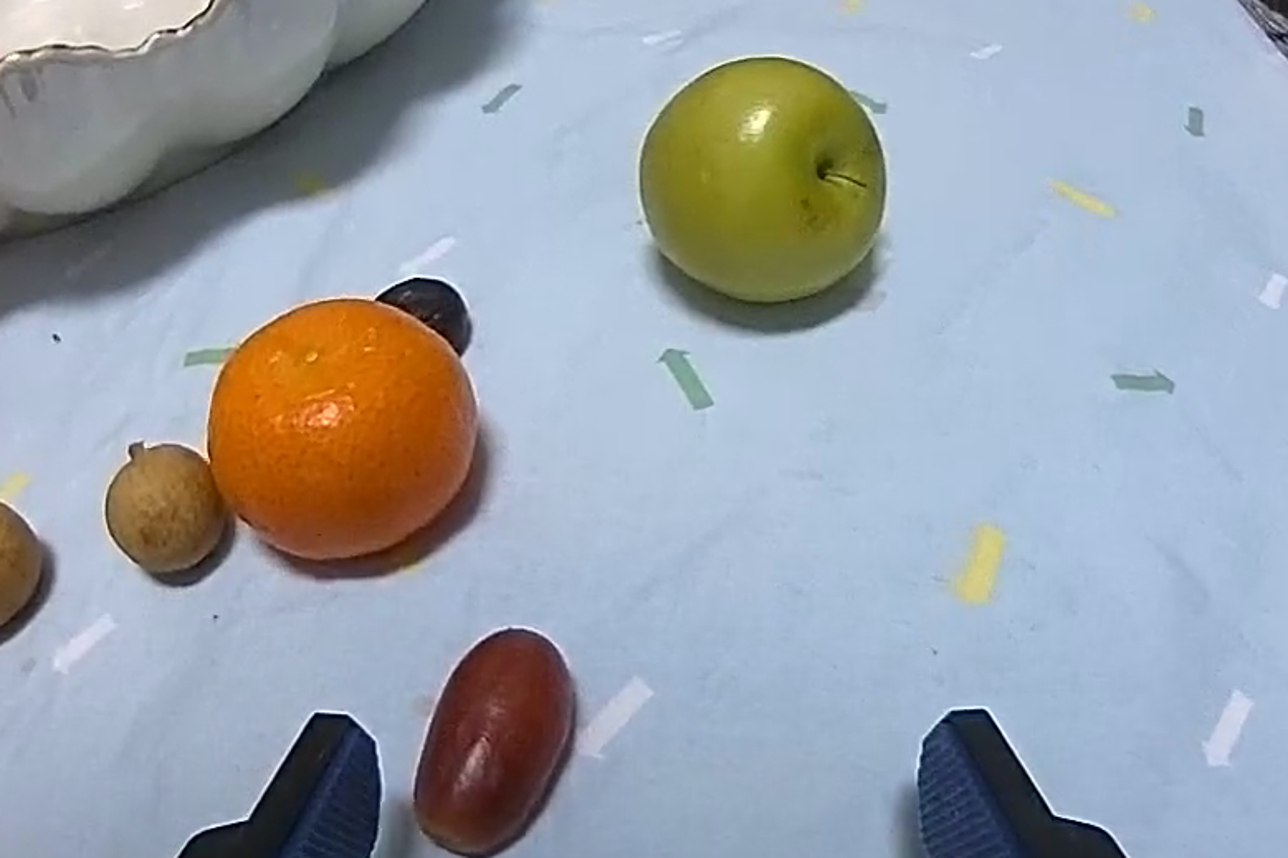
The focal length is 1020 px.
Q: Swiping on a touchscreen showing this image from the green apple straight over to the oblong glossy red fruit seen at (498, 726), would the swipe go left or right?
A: left
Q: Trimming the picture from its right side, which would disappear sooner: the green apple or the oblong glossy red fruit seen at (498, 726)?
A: the green apple
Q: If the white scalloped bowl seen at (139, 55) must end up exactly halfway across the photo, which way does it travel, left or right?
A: right
